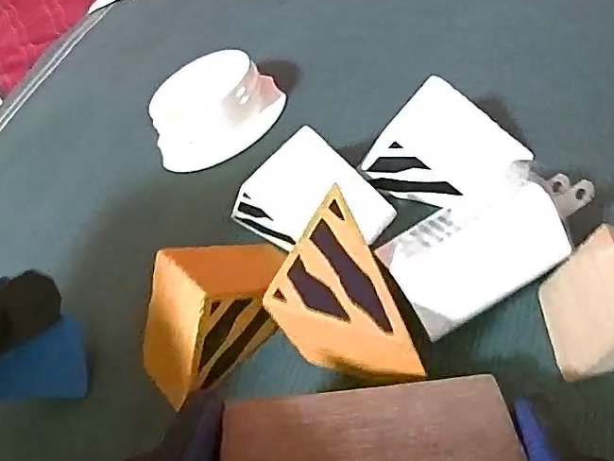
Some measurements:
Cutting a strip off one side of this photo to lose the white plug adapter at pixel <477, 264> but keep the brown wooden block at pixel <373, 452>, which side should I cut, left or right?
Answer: Right.
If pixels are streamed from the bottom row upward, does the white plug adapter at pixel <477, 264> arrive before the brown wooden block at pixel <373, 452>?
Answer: No.
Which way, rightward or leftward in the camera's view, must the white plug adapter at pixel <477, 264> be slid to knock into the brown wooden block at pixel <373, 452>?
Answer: Leftward.
